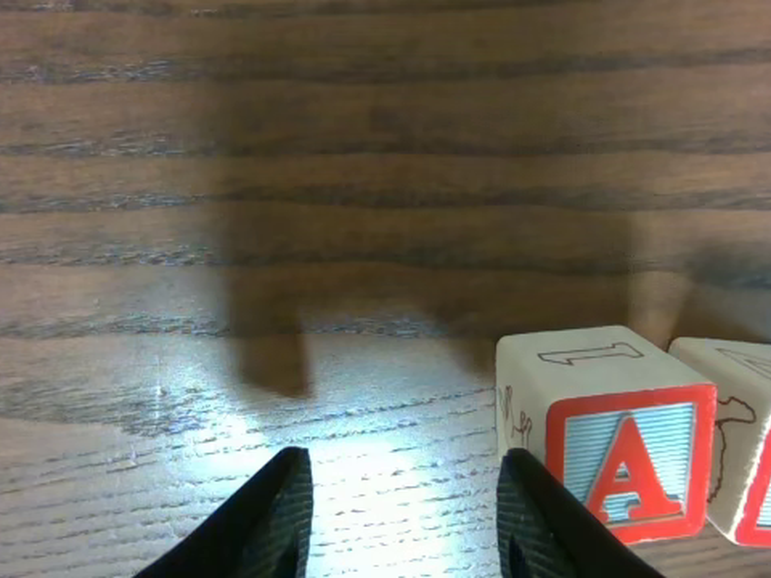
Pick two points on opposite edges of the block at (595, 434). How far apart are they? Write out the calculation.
Actual size: about 3.7 cm
Edge pixels: (498, 434), (712, 434)
Size in pixels = 712 - 498 = 214 px
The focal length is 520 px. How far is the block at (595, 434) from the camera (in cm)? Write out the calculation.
Depth = focal length * actual size / size in pixels = 520 * 3.7 / 214 = 9.0 cm
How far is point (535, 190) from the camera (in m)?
0.104
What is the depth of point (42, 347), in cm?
10.2
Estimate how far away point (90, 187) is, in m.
0.095
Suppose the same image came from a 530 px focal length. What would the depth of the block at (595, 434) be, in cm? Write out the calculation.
Depth = focal length * actual size / size in pixels = 530 * 3.7 / 214 = 9.2 cm
